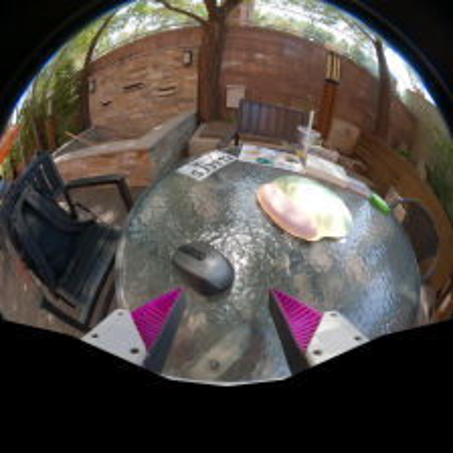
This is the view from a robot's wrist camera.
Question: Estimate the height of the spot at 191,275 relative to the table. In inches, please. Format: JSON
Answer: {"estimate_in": 0.9}

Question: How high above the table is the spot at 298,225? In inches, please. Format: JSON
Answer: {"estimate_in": 0.7}

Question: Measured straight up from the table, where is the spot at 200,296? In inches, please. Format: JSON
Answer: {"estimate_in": 0.0}

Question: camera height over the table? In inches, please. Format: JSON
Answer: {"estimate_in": 9.0}

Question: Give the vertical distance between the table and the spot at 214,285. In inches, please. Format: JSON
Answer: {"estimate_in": 0.9}

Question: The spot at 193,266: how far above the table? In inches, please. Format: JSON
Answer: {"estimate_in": 1.1}

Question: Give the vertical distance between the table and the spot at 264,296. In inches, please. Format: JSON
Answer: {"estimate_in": 0.0}

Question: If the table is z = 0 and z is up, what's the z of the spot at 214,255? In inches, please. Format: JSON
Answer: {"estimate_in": 1.2}

